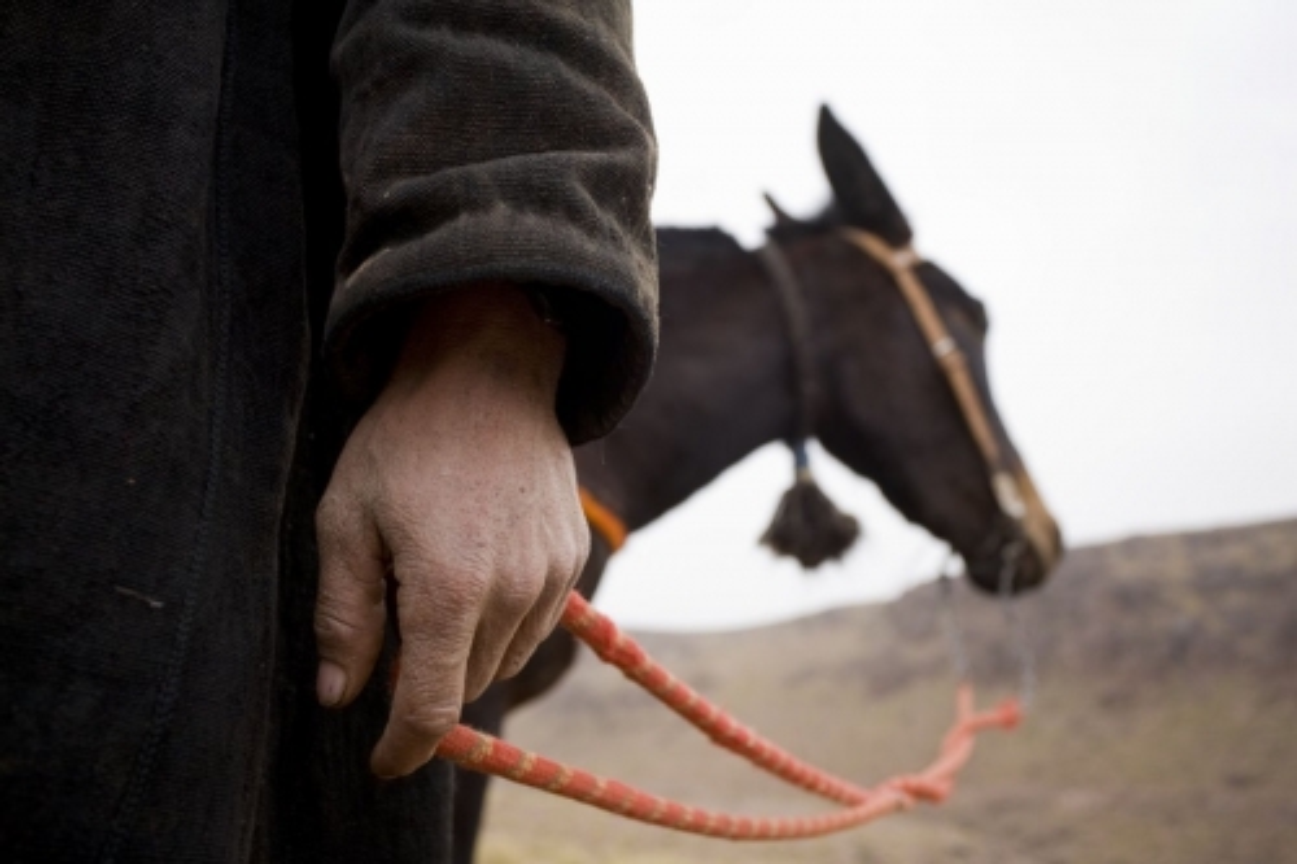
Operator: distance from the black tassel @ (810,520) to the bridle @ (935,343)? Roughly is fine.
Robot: roughly 1 ft
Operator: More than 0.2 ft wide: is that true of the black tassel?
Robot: yes
